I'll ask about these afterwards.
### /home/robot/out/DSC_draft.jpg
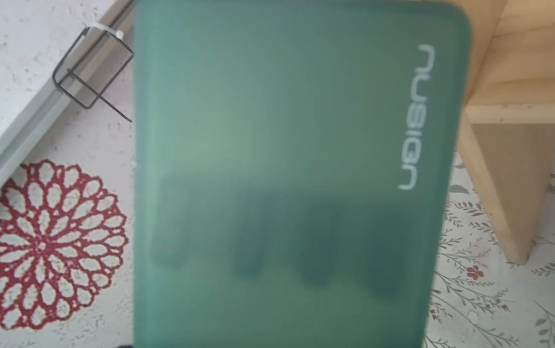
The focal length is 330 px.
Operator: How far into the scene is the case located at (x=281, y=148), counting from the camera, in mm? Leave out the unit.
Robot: 70
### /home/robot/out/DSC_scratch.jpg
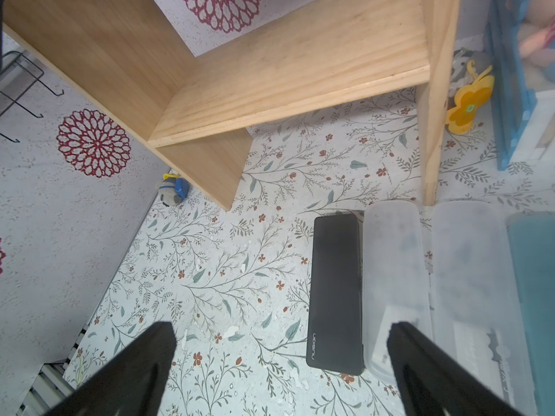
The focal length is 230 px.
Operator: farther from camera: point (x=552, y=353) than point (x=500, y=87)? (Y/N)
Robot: N
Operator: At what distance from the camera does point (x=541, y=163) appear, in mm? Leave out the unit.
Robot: 297
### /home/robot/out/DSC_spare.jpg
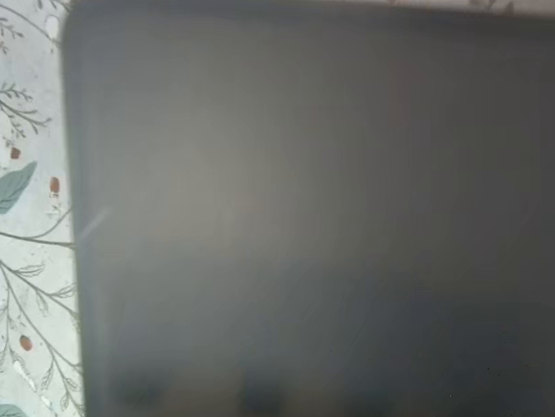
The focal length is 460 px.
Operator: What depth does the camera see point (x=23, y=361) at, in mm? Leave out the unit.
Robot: 221
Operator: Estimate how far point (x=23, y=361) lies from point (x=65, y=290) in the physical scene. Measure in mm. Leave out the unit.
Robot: 40
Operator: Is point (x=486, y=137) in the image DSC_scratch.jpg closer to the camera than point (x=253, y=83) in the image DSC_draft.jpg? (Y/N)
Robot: N
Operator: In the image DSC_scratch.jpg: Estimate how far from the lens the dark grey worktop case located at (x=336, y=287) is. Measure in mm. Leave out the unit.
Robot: 324
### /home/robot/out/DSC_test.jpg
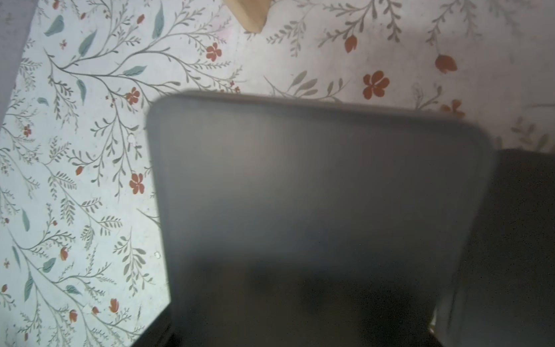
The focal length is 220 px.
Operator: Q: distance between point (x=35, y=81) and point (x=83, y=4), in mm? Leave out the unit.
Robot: 102
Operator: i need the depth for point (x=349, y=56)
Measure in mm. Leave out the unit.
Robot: 145
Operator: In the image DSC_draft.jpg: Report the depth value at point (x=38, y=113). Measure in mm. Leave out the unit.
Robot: 368
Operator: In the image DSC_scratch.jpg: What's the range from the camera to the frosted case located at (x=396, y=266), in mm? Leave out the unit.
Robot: 315
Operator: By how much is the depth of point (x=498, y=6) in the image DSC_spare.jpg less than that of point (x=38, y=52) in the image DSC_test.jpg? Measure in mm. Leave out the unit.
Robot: 93
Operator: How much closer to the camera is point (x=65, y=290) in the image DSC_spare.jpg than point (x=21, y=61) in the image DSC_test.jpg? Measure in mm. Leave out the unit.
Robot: 58
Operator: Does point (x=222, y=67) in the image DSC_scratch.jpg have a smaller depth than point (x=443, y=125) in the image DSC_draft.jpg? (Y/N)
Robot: N
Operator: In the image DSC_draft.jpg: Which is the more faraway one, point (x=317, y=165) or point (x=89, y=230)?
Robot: point (x=89, y=230)
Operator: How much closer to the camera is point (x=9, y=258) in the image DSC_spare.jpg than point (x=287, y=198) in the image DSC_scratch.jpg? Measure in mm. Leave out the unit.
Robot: 232
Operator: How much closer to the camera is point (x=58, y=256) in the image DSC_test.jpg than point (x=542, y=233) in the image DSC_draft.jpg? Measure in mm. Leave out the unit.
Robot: 92
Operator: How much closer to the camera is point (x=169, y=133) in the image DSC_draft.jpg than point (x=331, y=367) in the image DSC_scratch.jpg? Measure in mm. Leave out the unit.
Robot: 219
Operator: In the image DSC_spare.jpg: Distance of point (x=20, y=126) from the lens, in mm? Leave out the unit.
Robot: 239
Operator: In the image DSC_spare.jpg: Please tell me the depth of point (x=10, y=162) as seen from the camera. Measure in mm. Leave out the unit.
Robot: 238
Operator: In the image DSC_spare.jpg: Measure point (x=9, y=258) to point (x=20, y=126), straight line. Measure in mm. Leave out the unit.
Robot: 61
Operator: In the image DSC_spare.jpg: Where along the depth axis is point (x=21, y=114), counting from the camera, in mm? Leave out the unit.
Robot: 239
